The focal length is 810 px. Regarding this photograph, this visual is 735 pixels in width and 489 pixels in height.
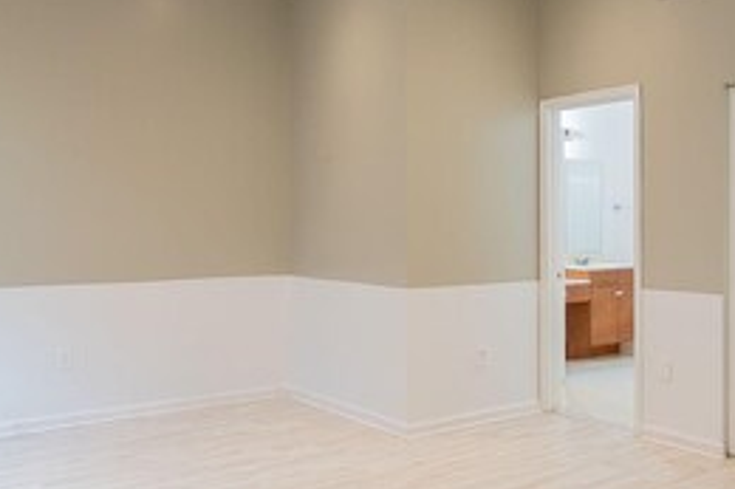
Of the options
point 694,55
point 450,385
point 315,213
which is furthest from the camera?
point 315,213

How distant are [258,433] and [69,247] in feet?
5.93

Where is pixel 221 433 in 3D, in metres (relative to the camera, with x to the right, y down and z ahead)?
(-0.86, 1.20, 5.54)

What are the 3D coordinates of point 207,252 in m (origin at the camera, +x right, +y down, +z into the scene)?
(-1.10, 0.06, 6.40)

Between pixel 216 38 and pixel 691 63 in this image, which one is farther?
pixel 216 38

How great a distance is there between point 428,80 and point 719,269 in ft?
7.17

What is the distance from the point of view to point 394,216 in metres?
5.31

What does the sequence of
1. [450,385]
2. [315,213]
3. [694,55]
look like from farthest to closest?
[315,213] → [450,385] → [694,55]

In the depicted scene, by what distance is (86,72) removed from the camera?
597 cm

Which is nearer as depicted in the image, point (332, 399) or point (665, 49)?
point (665, 49)

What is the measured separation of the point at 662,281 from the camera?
15.7ft

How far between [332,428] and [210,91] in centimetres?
263

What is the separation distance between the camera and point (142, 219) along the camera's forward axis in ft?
20.3

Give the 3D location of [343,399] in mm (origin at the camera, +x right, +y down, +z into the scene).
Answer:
(-119, 1088, 5910)

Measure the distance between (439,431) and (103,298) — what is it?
2.50m

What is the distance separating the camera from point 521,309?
18.3ft

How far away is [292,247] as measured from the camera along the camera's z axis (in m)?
6.63

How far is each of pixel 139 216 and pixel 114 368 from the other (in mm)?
1060

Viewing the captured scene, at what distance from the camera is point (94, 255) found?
6.05m

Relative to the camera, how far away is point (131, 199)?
6.15 metres

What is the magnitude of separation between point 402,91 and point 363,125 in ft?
1.71

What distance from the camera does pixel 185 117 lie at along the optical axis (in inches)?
248

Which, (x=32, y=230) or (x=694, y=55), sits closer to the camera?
(x=694, y=55)
